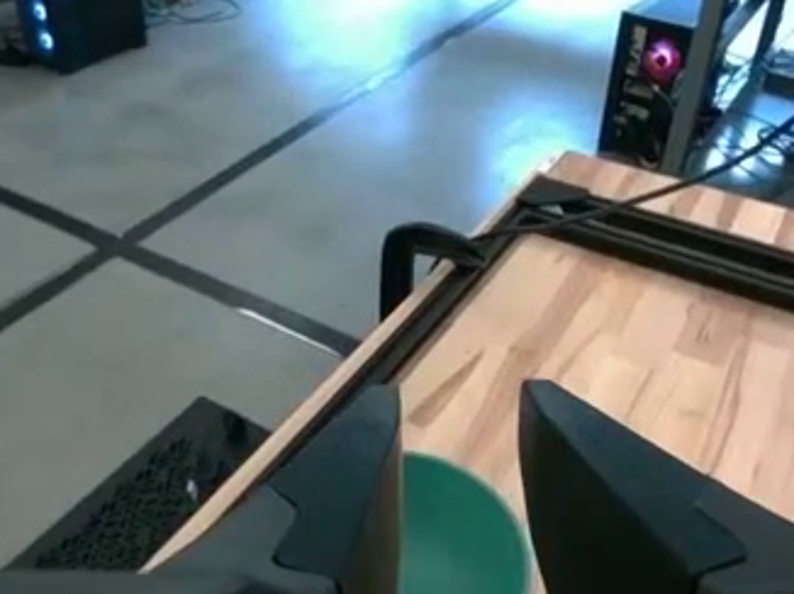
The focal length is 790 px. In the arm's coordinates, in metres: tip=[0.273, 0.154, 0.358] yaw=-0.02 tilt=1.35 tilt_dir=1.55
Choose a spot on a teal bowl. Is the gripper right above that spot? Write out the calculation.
Teal bowl: at (463, 580)
Where the gripper would land: below the picture
Offset right in the picture ~ 0.043 m
Offset up in the picture ~ 0.213 m
Picture right, in the arm's axes = (cos(yaw), sin(yaw)) = (cos(-0.02), sin(-0.02)) = (1.000, -0.020)
Picture up, in the arm's axes = (-sin(yaw), cos(yaw)) = (0.020, 1.000)
Move = offset right * picture right + offset up * picture up = 0.043 * (1.000, -0.020) + 0.213 * (0.020, 1.000) = (0.047, 0.212) m
Goal = tip + move = (0.273, 0.154) + (0.047, 0.212) = (0.320, 0.366) m
Length of the move = sqrt(0.047**2 + 0.212**2) = 0.217 m
Lined up (within 0.02 m)? 0.217 >= 0.02, so no
